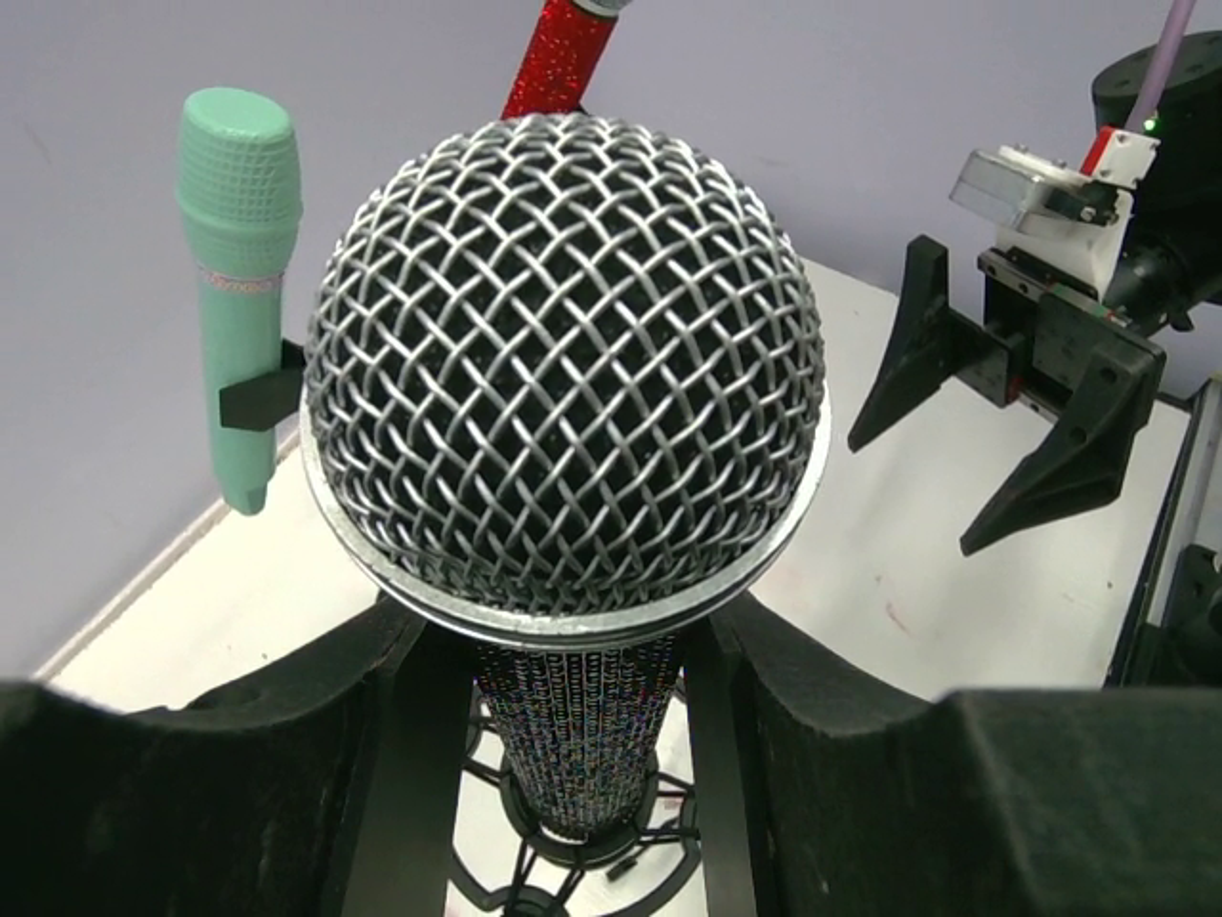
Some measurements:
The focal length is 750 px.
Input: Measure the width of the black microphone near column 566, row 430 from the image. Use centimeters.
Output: Roughly 5.8 centimetres
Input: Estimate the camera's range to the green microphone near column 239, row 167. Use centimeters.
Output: Roughly 26.7 centimetres
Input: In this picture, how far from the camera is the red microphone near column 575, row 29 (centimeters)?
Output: Roughly 39.6 centimetres
